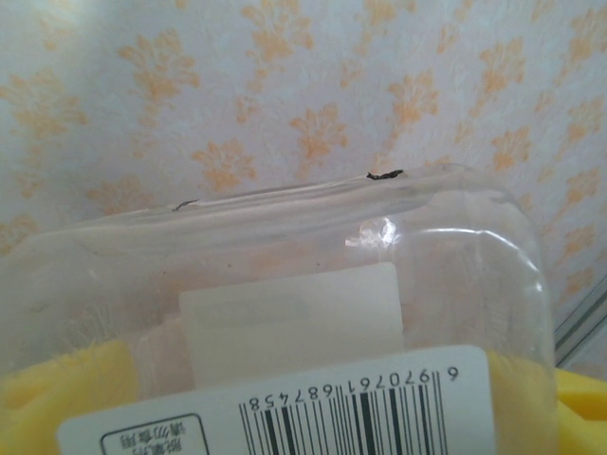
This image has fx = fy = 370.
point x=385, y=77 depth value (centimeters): 33
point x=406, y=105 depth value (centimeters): 35
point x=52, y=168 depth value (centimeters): 30
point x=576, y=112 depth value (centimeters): 41
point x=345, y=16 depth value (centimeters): 30
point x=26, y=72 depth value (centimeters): 26
